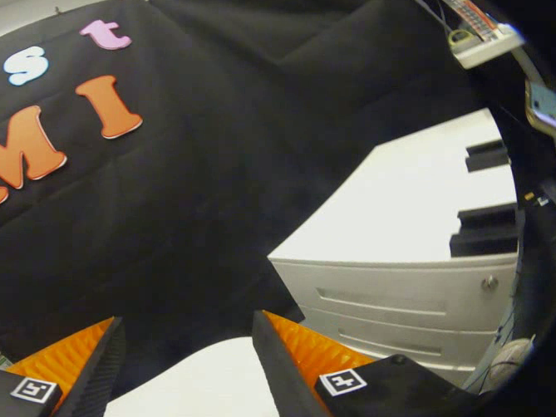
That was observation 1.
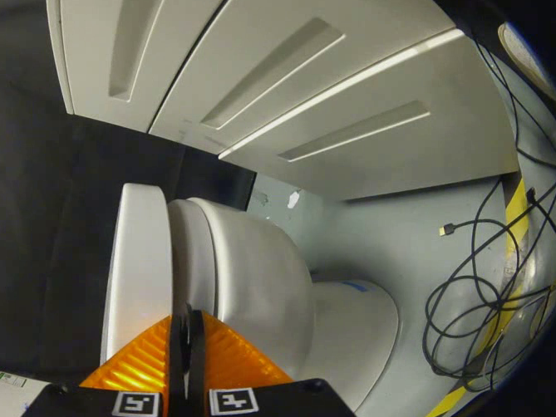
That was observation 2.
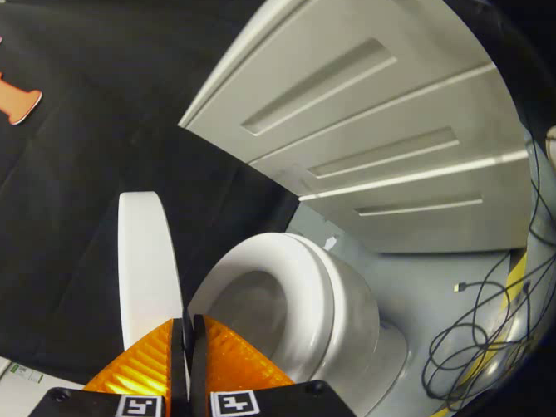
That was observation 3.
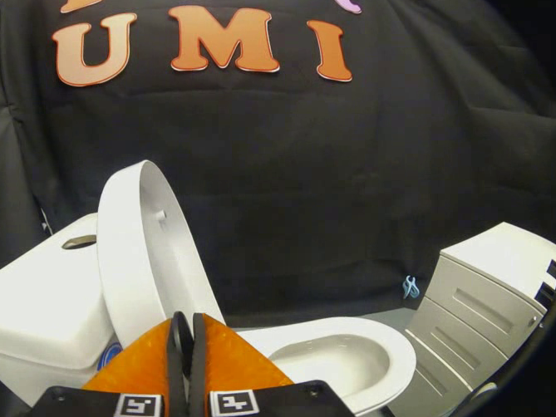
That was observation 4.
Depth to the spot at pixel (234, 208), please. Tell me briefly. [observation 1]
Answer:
I'd say 1.064 m.
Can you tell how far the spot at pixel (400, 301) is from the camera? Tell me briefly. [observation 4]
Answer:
Its depth is about 1.414 m.
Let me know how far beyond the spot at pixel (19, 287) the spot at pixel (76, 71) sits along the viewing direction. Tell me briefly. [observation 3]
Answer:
It's 0.118 m farther away.
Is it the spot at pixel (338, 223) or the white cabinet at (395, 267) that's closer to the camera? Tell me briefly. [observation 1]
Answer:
The white cabinet at (395, 267), it seems.
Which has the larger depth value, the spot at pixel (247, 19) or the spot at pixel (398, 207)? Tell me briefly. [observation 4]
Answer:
My answer is the spot at pixel (398, 207).
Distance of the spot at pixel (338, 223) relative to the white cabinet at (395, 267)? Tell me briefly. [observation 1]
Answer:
Just about 0.164 m.
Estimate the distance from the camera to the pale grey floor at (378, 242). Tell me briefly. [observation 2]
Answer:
About 0.444 m from the camera.
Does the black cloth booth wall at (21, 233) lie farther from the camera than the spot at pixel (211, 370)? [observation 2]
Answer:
Yes
